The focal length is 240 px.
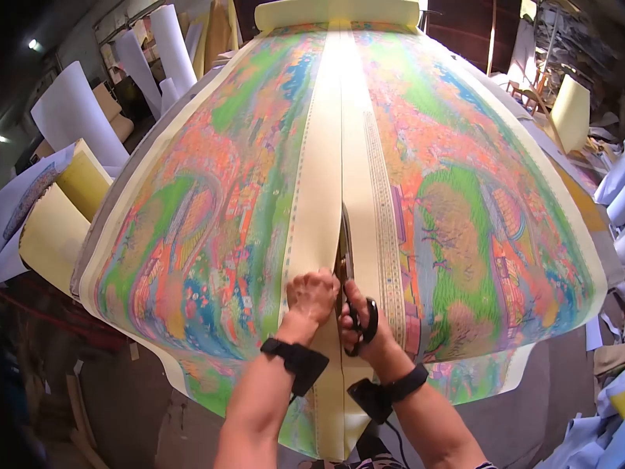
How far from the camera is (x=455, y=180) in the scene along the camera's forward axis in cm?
48.6

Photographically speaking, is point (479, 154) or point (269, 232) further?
point (479, 154)

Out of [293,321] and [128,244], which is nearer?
[293,321]

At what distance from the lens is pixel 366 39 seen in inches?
50.69

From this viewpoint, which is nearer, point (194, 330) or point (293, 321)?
point (293, 321)

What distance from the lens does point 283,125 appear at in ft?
2.14

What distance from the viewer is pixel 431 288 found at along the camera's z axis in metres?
0.36

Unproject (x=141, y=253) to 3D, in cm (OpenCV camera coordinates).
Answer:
(-42.5, 4.4, 48.4)

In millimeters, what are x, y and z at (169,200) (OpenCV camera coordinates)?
(-392, -93, 573)

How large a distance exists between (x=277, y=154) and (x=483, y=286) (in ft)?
1.79

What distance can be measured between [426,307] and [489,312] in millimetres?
125

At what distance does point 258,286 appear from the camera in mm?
402

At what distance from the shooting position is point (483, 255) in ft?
1.24

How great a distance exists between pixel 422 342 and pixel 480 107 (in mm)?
925

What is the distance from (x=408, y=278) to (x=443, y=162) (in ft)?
1.11

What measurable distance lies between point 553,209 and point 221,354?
34.52 inches

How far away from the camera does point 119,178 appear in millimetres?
682

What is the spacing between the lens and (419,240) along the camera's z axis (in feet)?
1.34

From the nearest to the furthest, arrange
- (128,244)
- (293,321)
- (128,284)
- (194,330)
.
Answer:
1. (293,321)
2. (194,330)
3. (128,284)
4. (128,244)

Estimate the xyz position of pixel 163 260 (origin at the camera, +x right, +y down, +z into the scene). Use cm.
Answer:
(-33.3, 5.5, 46.3)

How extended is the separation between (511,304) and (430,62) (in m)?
1.36

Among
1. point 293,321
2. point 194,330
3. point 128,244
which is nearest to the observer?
point 293,321

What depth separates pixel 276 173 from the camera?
1.785ft
